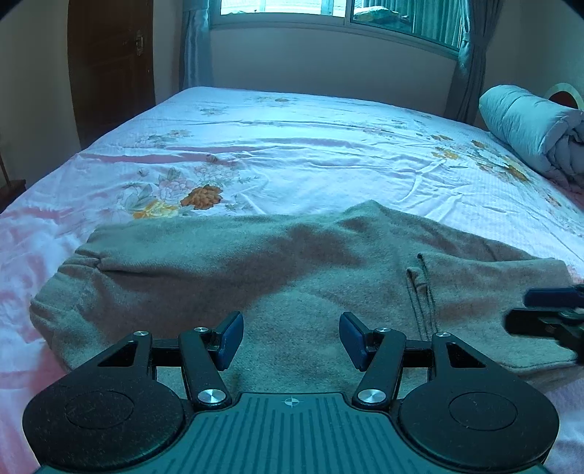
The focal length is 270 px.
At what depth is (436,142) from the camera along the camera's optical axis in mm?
652

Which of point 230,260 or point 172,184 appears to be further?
point 172,184

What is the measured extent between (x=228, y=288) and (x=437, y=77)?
1.849 metres

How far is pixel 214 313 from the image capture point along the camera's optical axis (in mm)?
199

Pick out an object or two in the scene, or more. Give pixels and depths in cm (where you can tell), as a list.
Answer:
- rolled light-blue duvet [529, 127]
- dark wooden door [109, 65]: 128.0 cm
- pale floral sheet [310, 153]: 47.9 cm
- window [328, 7]

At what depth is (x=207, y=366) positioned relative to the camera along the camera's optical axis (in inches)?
2.96

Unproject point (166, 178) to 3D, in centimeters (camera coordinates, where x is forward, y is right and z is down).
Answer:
(40.4, -20.2, -11.7)

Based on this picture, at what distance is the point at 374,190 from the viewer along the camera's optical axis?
1.271 feet

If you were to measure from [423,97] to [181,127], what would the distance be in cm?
152.1

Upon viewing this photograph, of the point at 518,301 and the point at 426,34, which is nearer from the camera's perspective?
the point at 518,301

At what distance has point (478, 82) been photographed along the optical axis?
1162 millimetres

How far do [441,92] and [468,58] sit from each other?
33.2cm

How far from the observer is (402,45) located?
47.16 inches

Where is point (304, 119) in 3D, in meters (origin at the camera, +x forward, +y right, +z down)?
(0.673, 0.038, -0.349)

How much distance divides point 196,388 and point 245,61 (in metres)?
1.744

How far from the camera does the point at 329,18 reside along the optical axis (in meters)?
1.158

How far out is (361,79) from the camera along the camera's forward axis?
1360mm

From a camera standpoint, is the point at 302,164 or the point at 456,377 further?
the point at 302,164
